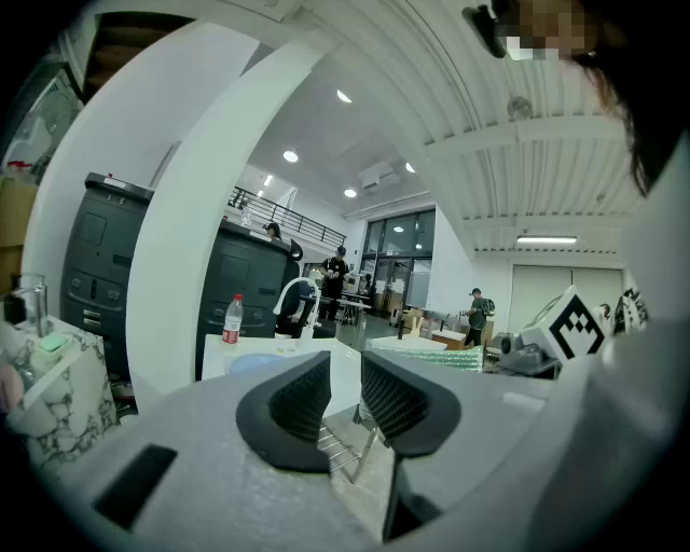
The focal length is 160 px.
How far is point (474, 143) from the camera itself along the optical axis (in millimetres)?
1134

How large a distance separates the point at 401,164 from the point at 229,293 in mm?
5551

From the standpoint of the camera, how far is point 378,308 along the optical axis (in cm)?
636.2

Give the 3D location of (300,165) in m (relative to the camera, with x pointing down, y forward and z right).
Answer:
(-4.006, 5.293, -1.680)

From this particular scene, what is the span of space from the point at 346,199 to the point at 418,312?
5707 millimetres

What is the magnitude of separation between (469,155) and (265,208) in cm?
661.4

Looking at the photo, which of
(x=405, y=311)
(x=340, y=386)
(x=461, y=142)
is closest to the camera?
(x=340, y=386)

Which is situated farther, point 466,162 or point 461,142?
point 466,162

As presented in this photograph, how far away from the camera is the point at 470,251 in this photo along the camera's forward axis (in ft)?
12.54

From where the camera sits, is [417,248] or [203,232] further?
[417,248]

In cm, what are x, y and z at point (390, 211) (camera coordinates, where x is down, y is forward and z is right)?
(-259.8, 651.9, 191.9)

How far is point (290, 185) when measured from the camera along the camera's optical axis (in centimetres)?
619.9

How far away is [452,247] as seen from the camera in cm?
463.0

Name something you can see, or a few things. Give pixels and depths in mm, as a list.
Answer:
- plate (252, 362): 520 mm

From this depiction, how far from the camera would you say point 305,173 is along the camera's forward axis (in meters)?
5.74

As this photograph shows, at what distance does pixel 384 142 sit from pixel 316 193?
359.9 centimetres

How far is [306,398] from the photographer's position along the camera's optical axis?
8.0cm

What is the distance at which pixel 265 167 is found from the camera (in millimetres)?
5143
